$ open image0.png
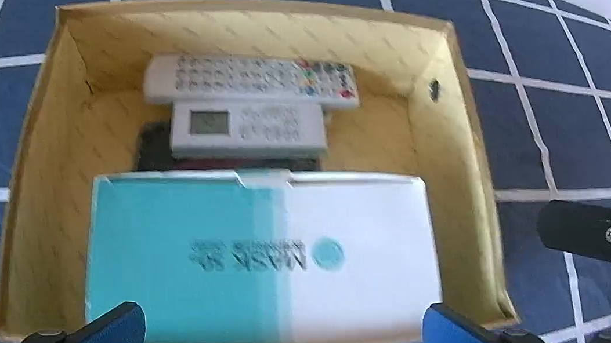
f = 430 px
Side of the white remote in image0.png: left.
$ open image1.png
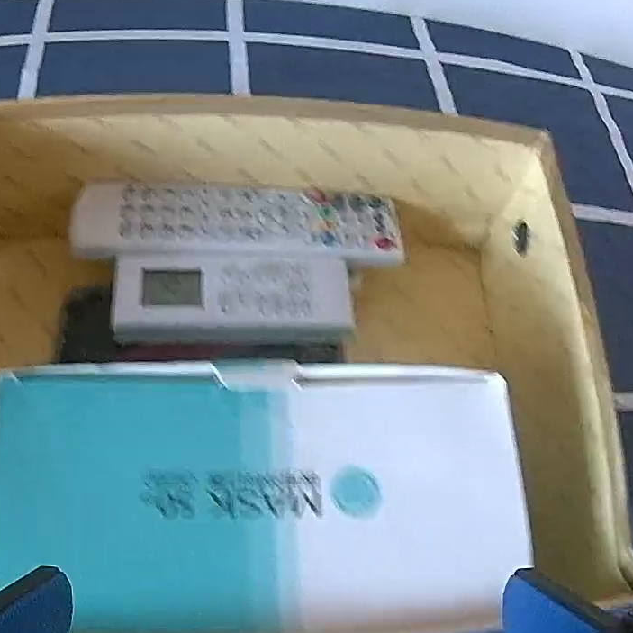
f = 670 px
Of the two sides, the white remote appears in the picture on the left.
